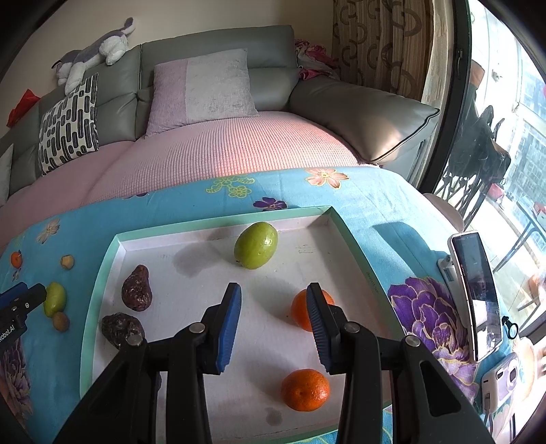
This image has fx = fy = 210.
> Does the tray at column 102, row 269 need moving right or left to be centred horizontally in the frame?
right
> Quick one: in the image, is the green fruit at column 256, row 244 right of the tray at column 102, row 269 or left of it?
right
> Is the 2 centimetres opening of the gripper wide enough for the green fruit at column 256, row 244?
no
